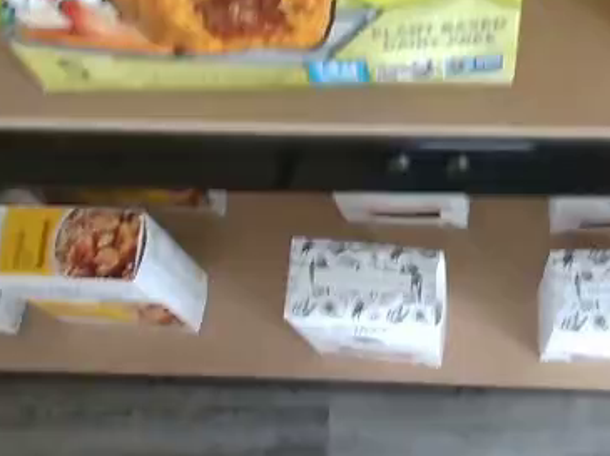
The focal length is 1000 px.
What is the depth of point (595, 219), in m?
0.937
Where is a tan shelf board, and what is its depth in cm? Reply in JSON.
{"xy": [246, 338], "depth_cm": 98.9}
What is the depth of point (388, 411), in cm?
103.1
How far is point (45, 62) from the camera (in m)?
0.315
